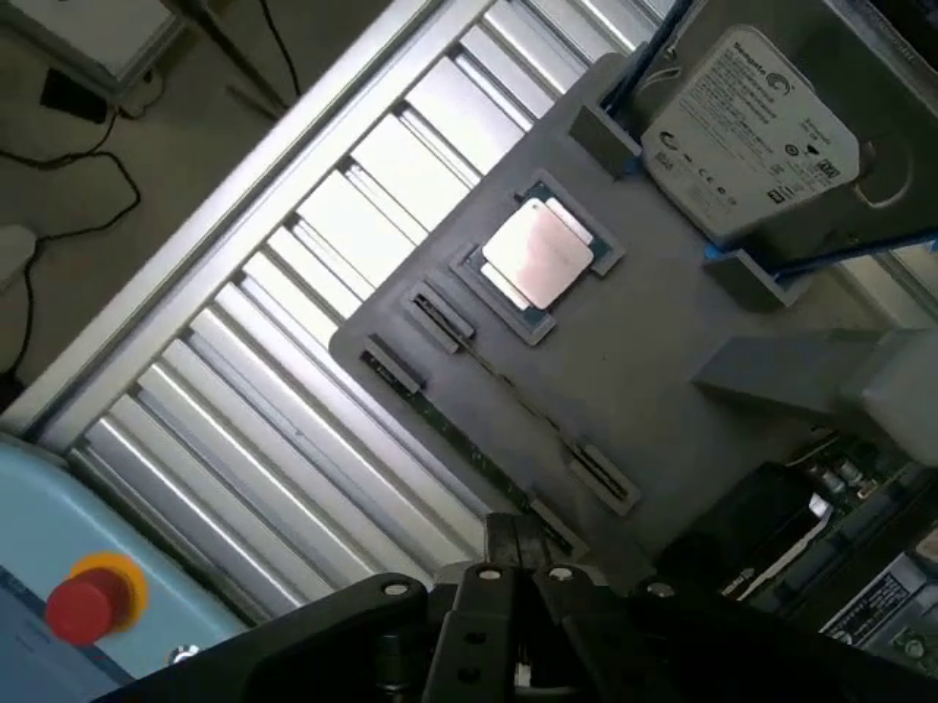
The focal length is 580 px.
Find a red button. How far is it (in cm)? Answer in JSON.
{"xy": [90, 604], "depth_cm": 23.9}
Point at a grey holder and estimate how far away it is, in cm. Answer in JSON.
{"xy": [868, 384], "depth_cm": 15.5}
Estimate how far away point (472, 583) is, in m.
0.10
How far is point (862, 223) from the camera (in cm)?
19.1
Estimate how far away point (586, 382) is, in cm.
28.7
